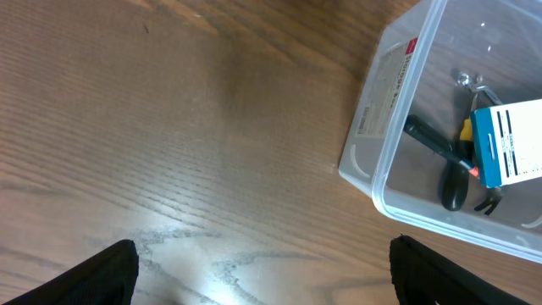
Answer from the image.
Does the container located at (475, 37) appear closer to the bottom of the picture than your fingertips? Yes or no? No.
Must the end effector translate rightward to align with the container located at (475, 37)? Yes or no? Yes.
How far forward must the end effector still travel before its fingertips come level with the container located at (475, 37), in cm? Approx. 25.3 centimeters.
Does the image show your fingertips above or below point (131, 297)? Above.
